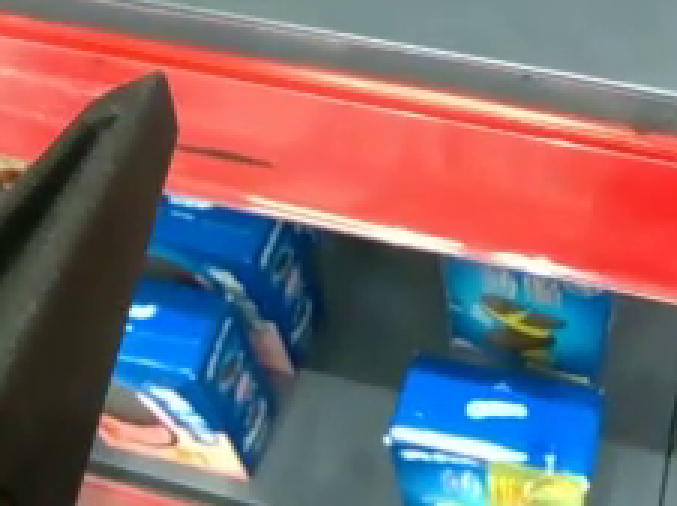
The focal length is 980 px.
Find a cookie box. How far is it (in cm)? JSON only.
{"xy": [495, 429], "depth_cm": 47.7}
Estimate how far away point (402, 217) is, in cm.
24.2
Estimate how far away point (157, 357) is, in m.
0.502
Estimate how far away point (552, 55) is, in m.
0.226
